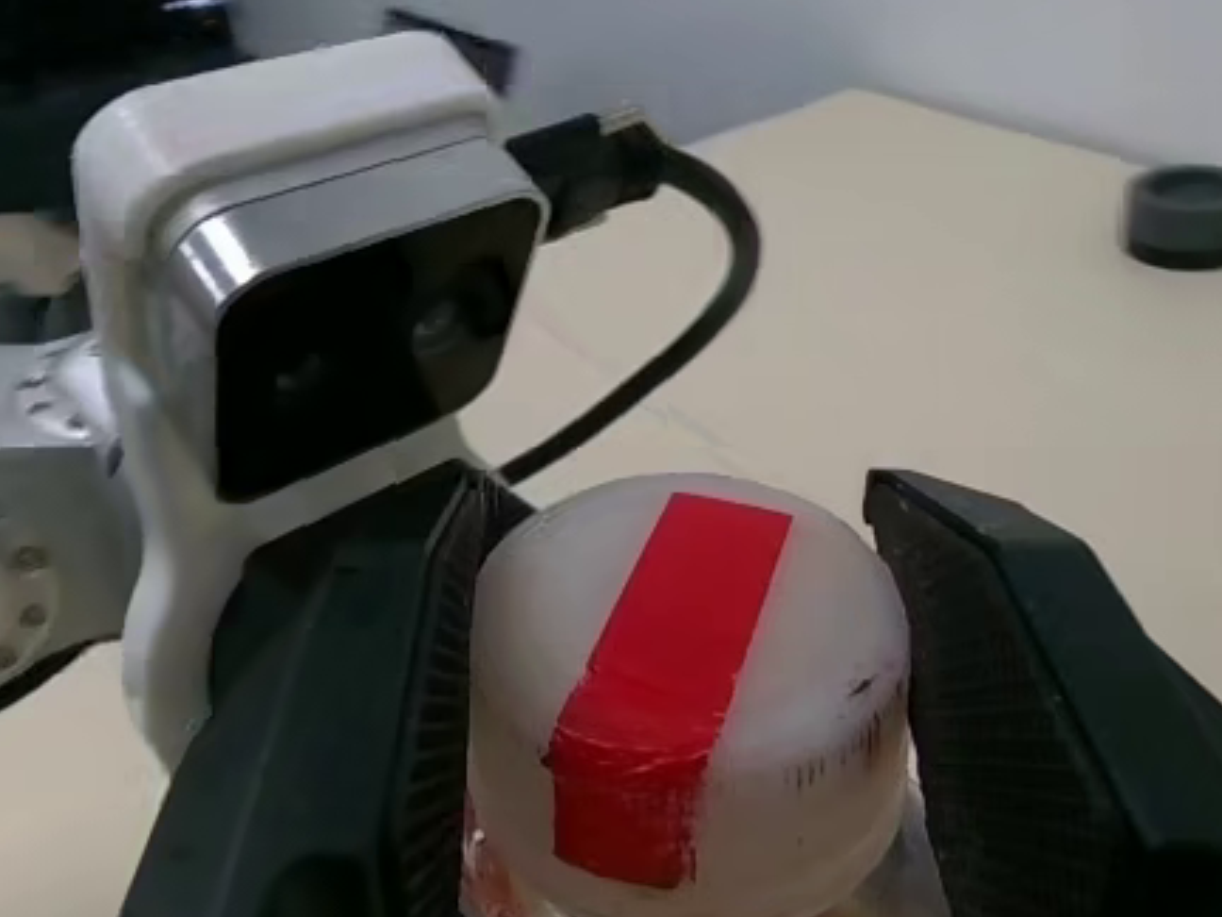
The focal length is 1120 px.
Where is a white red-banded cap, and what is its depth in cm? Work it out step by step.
Location: (694, 641)
Edge pixels: (474, 706), (901, 716)
Span in the image = sqrt((901 - 474)**2 + (716 - 706)**2) = 427 px
Physical span ~ 3.3 cm
Depth = focal length * physical span / span in the image = 1120 * 3.3 / 427 = 8.7 cm
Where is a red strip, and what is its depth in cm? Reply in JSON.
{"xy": [643, 714], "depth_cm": 8.1}
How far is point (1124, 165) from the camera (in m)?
0.683
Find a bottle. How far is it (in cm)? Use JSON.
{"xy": [694, 870], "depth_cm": 8.1}
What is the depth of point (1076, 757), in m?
0.063
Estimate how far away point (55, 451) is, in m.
0.182
